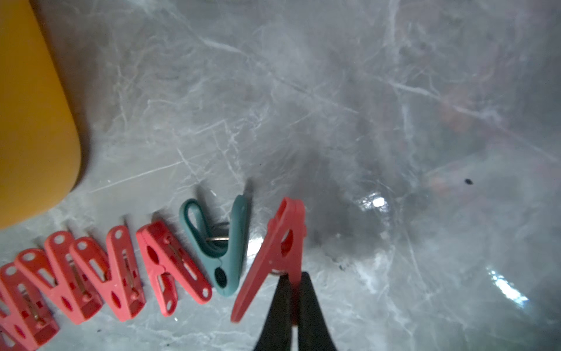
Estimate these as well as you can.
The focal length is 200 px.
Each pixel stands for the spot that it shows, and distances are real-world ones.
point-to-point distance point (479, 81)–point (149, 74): 172 mm
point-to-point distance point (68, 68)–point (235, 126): 97 mm
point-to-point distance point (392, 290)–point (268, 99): 129 mm
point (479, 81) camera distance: 98 mm
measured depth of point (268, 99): 106 mm
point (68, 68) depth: 109 mm
